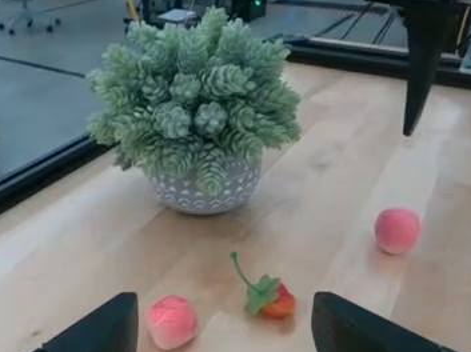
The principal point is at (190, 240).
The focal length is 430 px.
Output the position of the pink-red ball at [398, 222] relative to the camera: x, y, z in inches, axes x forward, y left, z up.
(11.8, -5.7, 0.5)
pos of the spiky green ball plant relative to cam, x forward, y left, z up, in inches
(10.5, 0.0, 3.7)
